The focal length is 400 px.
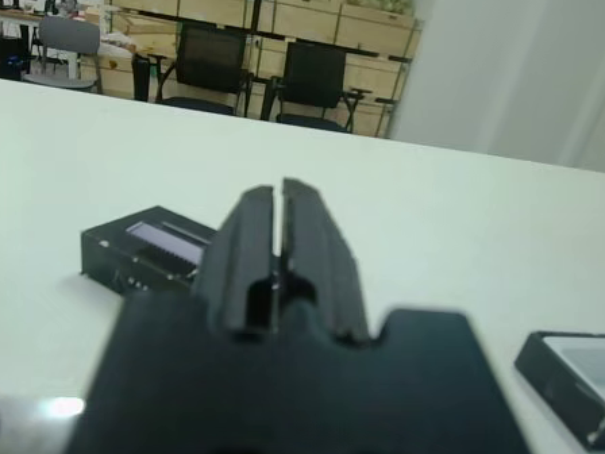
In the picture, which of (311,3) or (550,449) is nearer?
(550,449)

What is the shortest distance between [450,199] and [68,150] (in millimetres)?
409

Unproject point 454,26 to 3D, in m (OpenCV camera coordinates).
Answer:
(0.845, -1.122, 2.294)

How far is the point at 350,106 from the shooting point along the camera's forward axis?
8.297ft

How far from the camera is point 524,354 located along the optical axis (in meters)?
0.20

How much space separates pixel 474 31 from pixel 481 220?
7.557 feet

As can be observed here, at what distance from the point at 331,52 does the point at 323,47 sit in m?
0.11

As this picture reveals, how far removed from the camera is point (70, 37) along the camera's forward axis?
6.652ft

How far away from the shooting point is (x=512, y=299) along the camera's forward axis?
27.0cm

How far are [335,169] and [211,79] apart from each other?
2.02m

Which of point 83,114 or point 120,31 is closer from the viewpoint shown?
point 83,114

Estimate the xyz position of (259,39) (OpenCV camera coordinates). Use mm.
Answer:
(-261, -1143, 2422)

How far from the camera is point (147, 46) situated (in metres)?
2.29

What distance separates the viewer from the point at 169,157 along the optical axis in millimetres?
418

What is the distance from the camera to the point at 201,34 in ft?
7.33

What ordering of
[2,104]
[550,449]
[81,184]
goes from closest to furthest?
[550,449], [81,184], [2,104]

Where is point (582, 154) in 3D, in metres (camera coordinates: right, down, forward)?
(1.604, -0.415, 2.399)

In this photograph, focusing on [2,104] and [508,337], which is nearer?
[508,337]

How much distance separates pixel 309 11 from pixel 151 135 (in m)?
2.27

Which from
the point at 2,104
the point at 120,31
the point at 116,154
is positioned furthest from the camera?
the point at 120,31

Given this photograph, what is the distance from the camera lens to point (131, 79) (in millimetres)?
2119

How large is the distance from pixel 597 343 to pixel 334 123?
2.35 meters

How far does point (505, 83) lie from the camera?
2356mm
